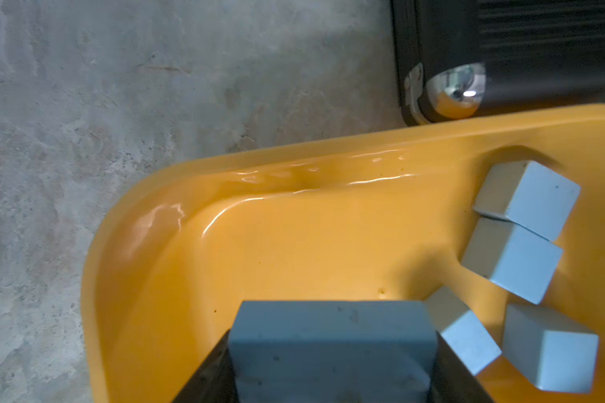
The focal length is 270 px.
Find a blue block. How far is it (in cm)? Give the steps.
Location: (525, 195)
Opposite edges: (516, 223), (540, 164)
Apparent size = √((540 - 516)² + (223 - 164)²) = 64 px
Actual size ≈ 3.0 cm
Depth = focal length × actual size / apparent size = 270 × 3.0 / 64 = 12.7 cm
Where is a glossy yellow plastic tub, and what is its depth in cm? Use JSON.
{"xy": [345, 218], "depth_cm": 15.9}
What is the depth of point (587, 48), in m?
0.10
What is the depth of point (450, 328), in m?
0.13
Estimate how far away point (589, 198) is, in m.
0.14
